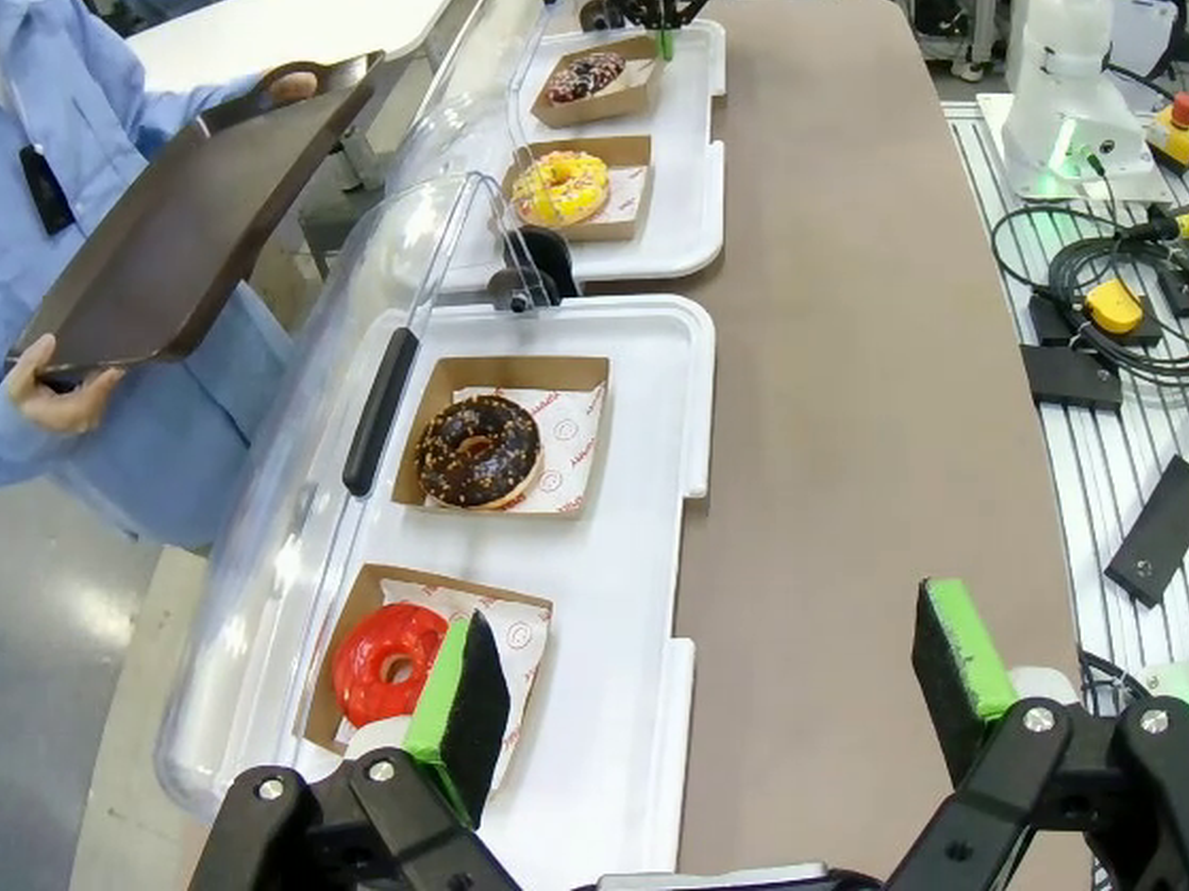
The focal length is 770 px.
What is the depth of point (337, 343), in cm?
41.0
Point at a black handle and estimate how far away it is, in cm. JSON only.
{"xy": [379, 407], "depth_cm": 35.3}
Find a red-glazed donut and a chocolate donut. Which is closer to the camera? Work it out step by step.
Red-glazed donut: pixel (405, 634), depth ≈ 45.9 cm
Chocolate donut: pixel (479, 449), depth ≈ 54.4 cm
Compare the depths: 45.9 < 54.4
Closer: red-glazed donut
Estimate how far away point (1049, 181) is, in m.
0.853
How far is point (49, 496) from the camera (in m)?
1.797
